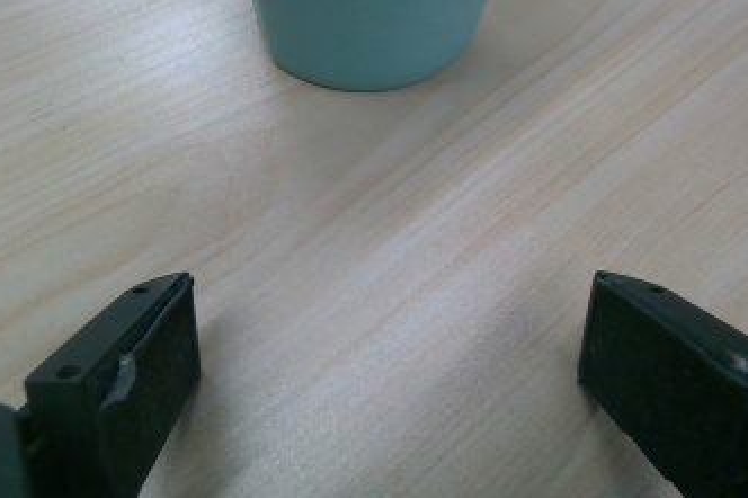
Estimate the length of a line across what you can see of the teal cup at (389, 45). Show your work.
Real span ≈ 5.8 cm
Edge pixels: (266, 45), (467, 45)
Span in the image = 467 − 266 = 201 px
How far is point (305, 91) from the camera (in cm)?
14.3
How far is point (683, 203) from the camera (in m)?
0.125
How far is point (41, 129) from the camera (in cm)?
13.5
